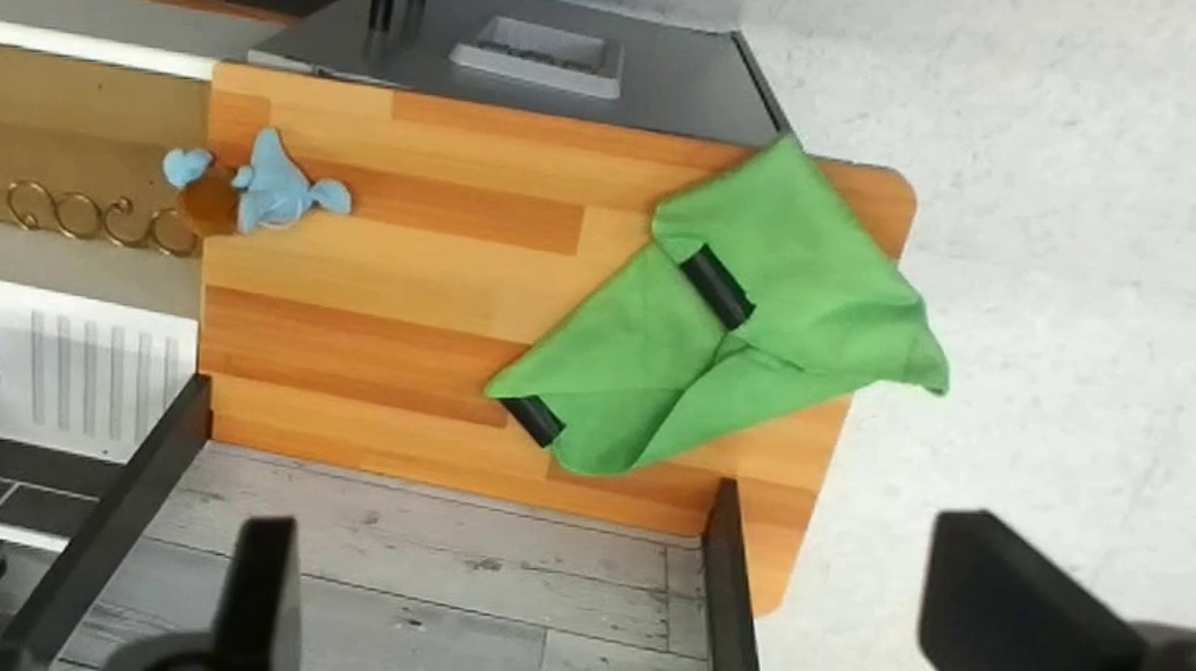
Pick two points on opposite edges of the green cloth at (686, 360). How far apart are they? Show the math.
Real span ~ 21.5 cm
Endpoints: (538, 440), (885, 253)
Span in the image = sqrt((885 - 538)**2 + (440 - 253)**2) = 394 px
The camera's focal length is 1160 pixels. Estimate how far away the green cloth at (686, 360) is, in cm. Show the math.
Distance = focal length * real span / span in the image = 1160 * 21.5 / 394 = 63.3 cm
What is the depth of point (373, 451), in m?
0.756
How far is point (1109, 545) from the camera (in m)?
1.294
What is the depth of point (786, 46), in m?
1.134
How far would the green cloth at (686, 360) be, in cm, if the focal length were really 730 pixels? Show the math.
Distance = focal length * real span / span in the image = 730 * 21.5 / 394 = 39.8 cm
